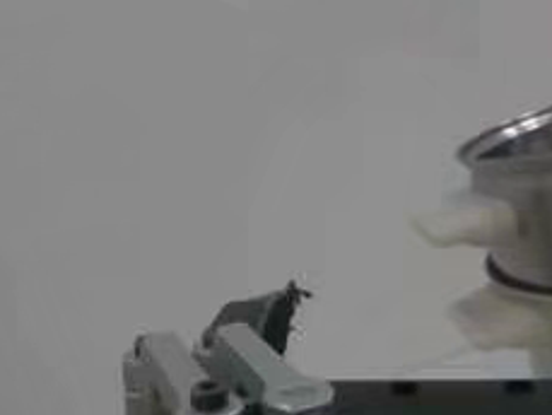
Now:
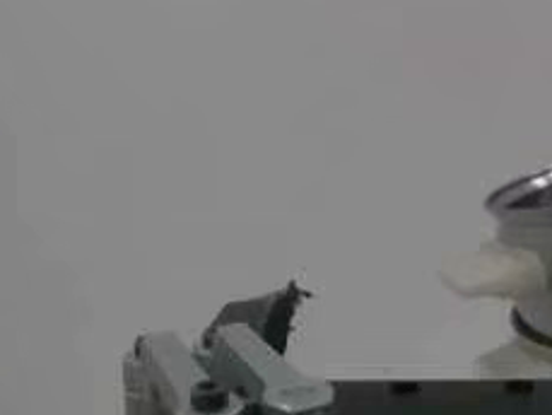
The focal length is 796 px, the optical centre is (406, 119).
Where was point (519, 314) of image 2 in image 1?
[493, 261]
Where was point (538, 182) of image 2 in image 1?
[509, 131]
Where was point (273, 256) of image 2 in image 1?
[252, 211]
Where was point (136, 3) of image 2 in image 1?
out of view
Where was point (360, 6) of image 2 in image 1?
out of view
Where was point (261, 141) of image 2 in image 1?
[236, 97]
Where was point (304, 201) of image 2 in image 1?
[281, 156]
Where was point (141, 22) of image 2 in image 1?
out of view
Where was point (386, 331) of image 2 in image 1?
[366, 281]
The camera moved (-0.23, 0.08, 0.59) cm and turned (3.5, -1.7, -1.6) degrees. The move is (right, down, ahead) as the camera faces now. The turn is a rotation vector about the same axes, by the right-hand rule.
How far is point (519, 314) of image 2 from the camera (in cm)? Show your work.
In image 1: (493, 261)
Lens distortion: small
Corrected for the turn = (493, 261) rotated by (-3.5, 1.7, 1.6) degrees = (514, 315)
Shift in x = 514 - 519 = -5 px, too small to triangulate
Depth by eye: about 41.7 cm
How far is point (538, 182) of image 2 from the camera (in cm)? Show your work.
In image 1: (509, 131)
Lens distortion: small
Corrected for the turn = (509, 131) rotated by (-3.5, 1.7, 1.6) degrees = (532, 183)
Shift in x = 532 - 538 = -6 px, too small to triangulate
Depth by eye: about 51.8 cm
